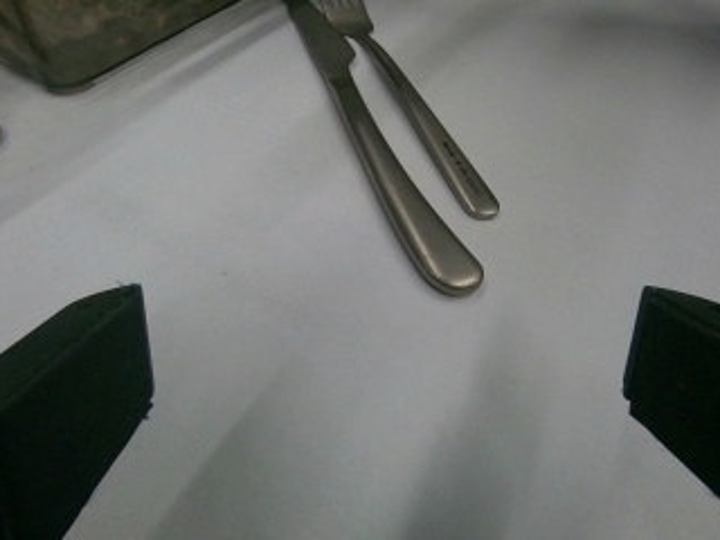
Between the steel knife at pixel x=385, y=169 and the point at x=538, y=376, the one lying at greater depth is the steel knife at pixel x=385, y=169.
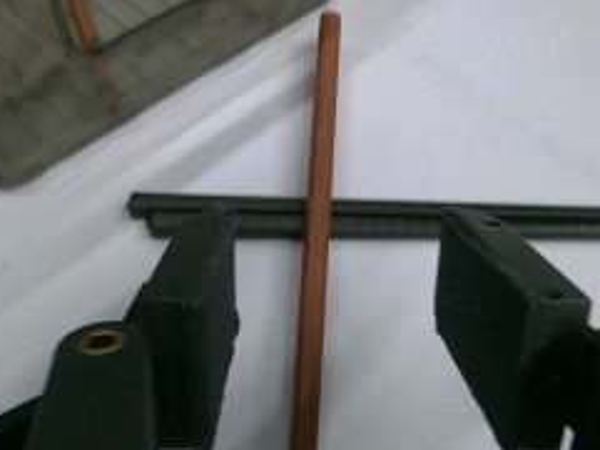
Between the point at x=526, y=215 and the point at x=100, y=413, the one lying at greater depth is the point at x=526, y=215.
